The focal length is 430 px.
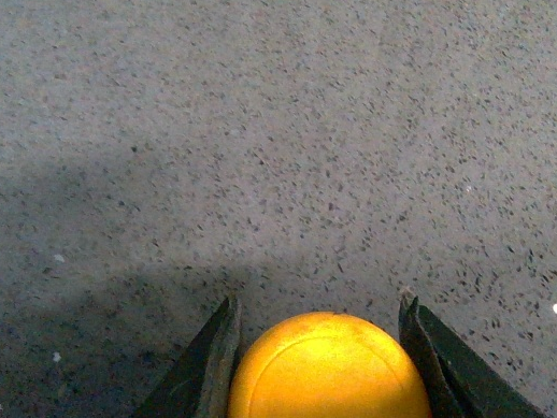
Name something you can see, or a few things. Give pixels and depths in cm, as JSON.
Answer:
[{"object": "yellow button", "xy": [330, 394], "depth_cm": 7.5}]

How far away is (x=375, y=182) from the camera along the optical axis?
0.186 meters

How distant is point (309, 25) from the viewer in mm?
246

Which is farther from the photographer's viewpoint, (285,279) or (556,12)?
(556,12)

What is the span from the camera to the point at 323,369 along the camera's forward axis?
7.7cm

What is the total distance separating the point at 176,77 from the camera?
0.220m

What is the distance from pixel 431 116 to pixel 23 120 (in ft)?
0.640

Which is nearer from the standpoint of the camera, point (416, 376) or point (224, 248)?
point (416, 376)

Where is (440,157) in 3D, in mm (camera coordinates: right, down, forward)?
(73, -23, 194)

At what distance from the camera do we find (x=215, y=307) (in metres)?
0.157

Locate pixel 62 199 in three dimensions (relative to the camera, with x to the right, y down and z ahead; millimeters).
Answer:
(-91, -4, 180)

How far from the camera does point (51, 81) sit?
0.712 ft

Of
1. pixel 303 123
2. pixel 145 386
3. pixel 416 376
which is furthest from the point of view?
pixel 303 123

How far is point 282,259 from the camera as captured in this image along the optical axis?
166 millimetres

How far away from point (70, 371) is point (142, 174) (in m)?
0.084

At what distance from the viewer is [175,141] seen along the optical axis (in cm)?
19.7

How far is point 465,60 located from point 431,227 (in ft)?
0.355

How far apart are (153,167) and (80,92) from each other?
6.3 cm
